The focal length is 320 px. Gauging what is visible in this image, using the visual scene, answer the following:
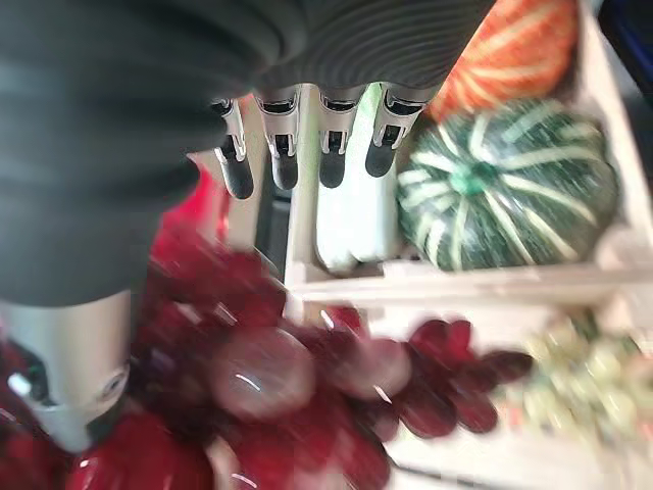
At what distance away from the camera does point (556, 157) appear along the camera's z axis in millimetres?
308

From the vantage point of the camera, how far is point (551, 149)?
1.021ft

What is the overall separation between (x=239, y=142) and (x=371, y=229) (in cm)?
29.7

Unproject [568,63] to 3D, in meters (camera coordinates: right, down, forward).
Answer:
(0.290, -0.224, 0.359)

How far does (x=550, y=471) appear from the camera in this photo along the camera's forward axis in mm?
348

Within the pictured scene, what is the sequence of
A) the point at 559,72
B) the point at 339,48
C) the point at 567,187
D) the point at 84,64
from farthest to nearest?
the point at 559,72, the point at 567,187, the point at 339,48, the point at 84,64

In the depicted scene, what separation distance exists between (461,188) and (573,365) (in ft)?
0.689

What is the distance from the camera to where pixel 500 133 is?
13.38 inches

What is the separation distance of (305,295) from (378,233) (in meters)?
0.122

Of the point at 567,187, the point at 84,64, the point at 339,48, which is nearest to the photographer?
the point at 84,64

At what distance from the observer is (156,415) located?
3.82 inches

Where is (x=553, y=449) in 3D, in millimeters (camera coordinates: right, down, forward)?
(264, 204, 350)

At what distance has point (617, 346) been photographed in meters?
0.298

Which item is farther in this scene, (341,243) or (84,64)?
(341,243)

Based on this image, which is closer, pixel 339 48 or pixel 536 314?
pixel 339 48

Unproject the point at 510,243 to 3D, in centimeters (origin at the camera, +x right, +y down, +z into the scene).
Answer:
(20.1, -1.9, 32.6)

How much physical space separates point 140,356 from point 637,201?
381mm

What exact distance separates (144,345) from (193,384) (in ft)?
0.066

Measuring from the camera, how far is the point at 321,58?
73 mm

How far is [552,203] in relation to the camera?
0.994 feet

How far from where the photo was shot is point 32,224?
0.045m

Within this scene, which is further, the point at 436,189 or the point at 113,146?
the point at 436,189

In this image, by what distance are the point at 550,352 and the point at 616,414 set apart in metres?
0.072
